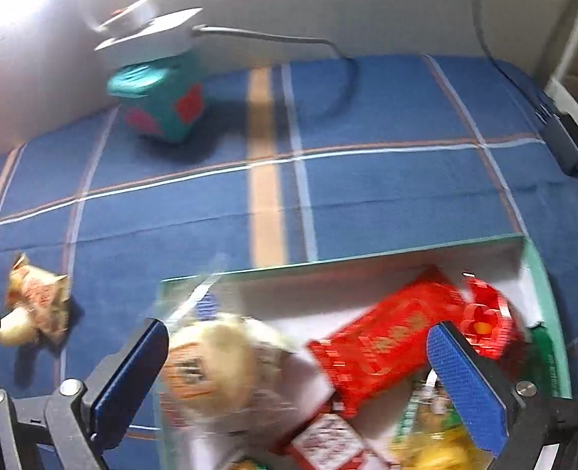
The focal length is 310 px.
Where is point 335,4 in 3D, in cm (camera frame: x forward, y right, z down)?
(29.1, 5.4, -27.1)

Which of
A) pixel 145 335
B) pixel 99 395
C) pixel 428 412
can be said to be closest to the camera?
pixel 99 395

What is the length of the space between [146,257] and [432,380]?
0.249m

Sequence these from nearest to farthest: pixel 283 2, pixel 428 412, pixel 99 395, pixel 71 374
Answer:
pixel 99 395 → pixel 428 412 → pixel 71 374 → pixel 283 2

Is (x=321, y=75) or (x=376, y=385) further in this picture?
(x=321, y=75)

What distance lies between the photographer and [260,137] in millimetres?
305

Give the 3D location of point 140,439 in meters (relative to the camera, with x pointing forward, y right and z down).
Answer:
(0.188, -0.118, 0.163)

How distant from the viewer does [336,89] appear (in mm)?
330

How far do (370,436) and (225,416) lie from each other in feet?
0.336

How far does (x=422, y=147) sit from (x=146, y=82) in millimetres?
276

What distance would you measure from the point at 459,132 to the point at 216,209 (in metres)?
0.266

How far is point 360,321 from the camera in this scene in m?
0.207

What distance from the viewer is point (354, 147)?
28.8 centimetres

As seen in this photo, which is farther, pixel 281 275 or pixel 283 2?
pixel 283 2

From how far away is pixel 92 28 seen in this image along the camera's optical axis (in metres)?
0.235

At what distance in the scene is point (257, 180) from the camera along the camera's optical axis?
0.281 m

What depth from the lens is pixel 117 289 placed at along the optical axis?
246mm

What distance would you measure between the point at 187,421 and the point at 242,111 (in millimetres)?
302

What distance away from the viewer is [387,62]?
1.147 feet

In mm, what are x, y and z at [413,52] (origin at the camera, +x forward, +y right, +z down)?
(353, 172, -251)

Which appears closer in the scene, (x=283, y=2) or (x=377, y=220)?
(x=377, y=220)

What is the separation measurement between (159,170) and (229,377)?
22.9 centimetres

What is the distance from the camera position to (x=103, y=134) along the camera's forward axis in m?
0.340
